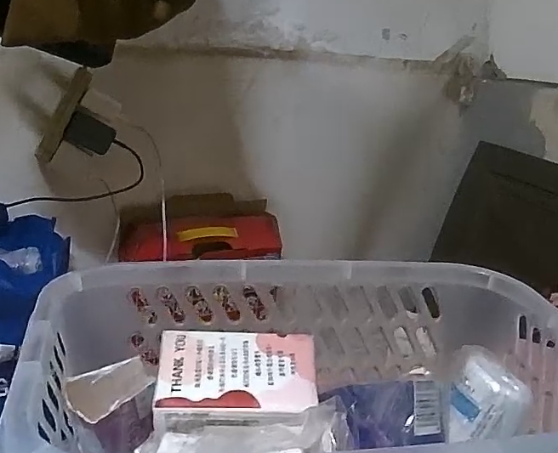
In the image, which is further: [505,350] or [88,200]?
[88,200]

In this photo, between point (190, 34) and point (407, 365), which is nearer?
point (407, 365)

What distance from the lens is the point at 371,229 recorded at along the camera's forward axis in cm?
123.1

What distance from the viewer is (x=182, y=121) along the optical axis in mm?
957

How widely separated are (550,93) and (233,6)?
2.086ft

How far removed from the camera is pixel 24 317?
728 mm

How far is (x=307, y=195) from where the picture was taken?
1122 millimetres

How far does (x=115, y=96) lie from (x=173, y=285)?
597mm

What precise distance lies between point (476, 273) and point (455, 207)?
926 mm

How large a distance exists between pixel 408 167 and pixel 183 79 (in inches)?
19.89

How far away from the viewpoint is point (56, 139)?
823mm

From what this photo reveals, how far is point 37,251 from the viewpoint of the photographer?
778 mm

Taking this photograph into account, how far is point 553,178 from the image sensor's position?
1127 mm

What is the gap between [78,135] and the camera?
32.88 inches

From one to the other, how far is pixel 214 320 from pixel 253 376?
9.8 centimetres

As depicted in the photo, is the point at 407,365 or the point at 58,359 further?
the point at 407,365

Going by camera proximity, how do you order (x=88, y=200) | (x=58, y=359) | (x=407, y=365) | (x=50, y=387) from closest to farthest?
(x=50, y=387) < (x=58, y=359) < (x=407, y=365) < (x=88, y=200)

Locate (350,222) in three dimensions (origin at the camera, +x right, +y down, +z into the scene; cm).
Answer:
(13.5, -1.0, 119.5)

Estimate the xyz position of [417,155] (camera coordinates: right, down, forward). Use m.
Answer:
(0.274, -0.145, 1.241)

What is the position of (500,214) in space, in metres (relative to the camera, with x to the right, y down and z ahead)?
(0.434, -0.036, 1.199)

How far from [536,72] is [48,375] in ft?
3.878

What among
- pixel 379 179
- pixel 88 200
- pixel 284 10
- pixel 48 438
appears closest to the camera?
pixel 48 438

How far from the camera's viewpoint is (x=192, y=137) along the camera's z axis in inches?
38.29
